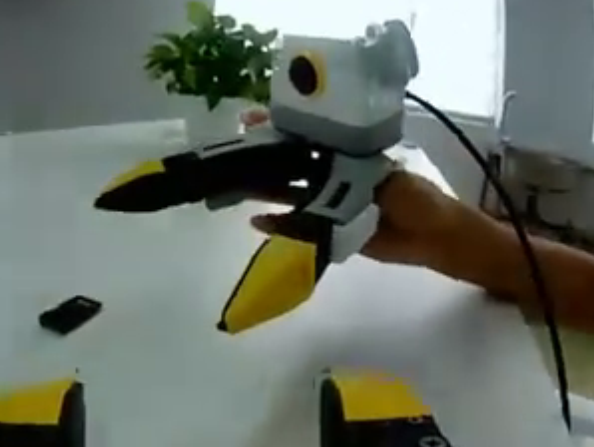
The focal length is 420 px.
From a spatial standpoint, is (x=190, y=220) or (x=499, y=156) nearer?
(x=190, y=220)

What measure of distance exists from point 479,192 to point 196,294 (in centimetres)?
204.8

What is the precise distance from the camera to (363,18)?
208.3cm

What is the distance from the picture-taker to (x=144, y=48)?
2.340 meters

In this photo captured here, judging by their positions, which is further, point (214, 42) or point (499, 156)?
point (499, 156)

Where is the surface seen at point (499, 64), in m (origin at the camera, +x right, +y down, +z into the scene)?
(1.113, -0.775, 1.936)

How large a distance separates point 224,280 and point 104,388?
5.65 inches

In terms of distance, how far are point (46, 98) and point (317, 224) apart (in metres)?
3.114

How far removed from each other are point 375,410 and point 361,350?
14.9 cm

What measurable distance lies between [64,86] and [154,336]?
292.4cm

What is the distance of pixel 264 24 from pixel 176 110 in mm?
742

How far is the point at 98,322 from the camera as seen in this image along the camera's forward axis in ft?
0.739

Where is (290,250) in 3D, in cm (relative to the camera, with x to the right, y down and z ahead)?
(-0.2, 1.0, 15.3)

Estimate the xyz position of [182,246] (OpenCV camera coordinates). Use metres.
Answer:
(-0.100, 0.021, 0.362)

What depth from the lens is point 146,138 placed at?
100.5 cm

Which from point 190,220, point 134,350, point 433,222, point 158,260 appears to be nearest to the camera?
point 134,350

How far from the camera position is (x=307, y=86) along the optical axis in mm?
228

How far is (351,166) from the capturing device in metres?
0.226

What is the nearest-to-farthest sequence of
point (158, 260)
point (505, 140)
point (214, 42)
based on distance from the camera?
point (158, 260) → point (214, 42) → point (505, 140)

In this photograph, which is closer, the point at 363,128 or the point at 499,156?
the point at 363,128

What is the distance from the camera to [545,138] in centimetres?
191.9

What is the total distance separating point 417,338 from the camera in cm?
25.6

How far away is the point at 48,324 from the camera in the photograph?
20.6 centimetres
